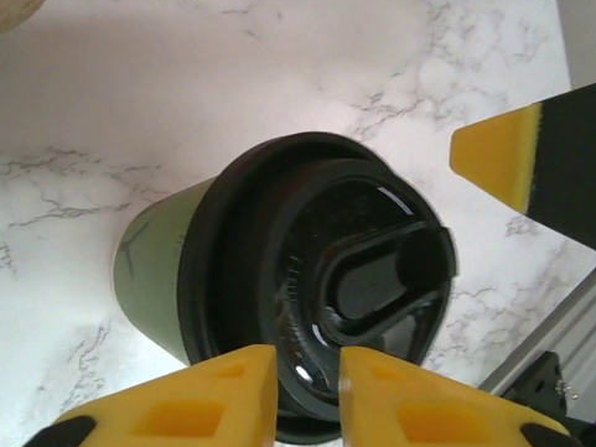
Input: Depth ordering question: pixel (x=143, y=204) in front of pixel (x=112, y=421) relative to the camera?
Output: No.
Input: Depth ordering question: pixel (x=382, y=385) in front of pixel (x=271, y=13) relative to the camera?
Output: Yes.
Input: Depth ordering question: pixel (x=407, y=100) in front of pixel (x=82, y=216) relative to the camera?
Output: No.
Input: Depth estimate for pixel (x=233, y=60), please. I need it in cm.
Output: 24.9 cm.
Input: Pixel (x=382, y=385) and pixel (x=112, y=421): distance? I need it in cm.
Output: 3.9 cm.
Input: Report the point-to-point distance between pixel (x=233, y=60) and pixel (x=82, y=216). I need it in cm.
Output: 10.9 cm.
